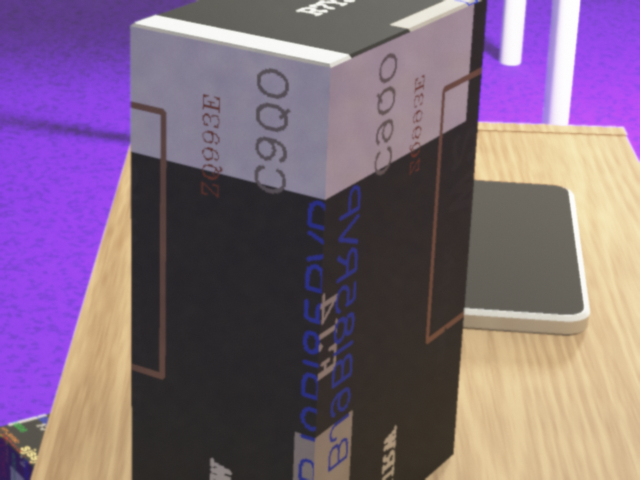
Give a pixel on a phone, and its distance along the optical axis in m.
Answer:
[525, 261], 0.692 m

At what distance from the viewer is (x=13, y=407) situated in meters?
1.392

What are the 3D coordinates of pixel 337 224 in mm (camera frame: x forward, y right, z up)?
(459, 4, 4)

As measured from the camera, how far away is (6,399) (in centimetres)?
140.4

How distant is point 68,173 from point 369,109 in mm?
1448

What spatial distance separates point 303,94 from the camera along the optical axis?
1.455 feet

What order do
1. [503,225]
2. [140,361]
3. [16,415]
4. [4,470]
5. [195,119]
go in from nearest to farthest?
[195,119] < [140,361] < [503,225] < [4,470] < [16,415]

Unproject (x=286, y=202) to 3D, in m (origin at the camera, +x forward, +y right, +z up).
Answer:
(0.457, -0.009, 0.010)

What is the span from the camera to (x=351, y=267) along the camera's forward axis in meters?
0.471

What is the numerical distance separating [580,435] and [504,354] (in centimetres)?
6.2

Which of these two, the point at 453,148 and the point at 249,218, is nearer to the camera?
the point at 249,218

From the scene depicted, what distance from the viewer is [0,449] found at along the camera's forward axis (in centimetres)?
103.1

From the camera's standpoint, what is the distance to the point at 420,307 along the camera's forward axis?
51.5 centimetres

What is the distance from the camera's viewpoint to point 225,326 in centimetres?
48.0

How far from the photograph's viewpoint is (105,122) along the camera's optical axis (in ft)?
6.695

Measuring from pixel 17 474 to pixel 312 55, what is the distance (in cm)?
62.4

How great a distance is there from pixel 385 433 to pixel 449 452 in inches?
2.02
